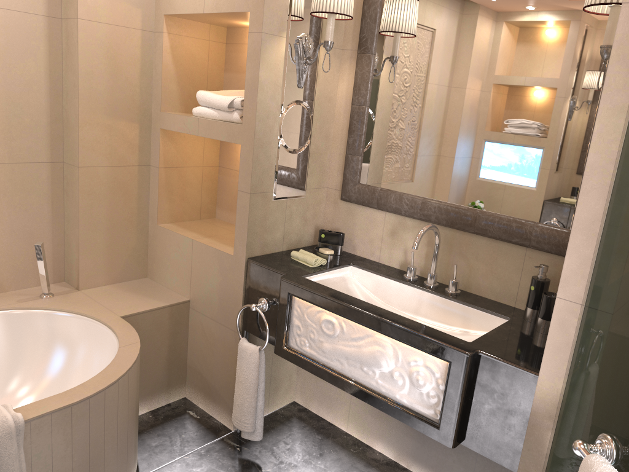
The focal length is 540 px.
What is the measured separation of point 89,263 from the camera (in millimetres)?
2641

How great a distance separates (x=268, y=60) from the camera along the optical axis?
7.16 ft

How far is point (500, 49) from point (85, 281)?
6.94 ft

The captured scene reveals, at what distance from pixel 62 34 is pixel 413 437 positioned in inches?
93.4

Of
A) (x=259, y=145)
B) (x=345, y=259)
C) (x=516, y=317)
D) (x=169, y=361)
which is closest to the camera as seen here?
(x=516, y=317)

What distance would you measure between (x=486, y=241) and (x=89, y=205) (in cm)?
180

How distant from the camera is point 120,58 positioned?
8.25 ft

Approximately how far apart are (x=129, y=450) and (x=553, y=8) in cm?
221

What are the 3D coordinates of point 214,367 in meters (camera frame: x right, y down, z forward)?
(-0.48, 0.63, 2.60)

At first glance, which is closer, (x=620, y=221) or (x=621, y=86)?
(x=621, y=86)

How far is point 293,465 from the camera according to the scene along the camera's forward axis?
2365 mm

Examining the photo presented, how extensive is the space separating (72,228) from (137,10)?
3.49ft

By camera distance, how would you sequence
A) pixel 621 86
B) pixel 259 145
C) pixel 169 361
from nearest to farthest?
pixel 621 86 → pixel 259 145 → pixel 169 361

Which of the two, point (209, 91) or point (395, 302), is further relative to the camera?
point (209, 91)

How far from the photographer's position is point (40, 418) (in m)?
1.66

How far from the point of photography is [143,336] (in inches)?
99.0

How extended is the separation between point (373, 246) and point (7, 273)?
66.6 inches

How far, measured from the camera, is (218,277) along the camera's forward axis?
2492mm

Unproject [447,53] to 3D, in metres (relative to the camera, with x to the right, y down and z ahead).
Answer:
(0.52, -0.71, 2.13)

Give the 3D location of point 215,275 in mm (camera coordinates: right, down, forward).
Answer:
(-454, 182, 2506)

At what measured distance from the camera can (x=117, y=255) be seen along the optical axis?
274 centimetres

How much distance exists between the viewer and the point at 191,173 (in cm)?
287

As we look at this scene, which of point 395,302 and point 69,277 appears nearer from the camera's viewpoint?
point 395,302
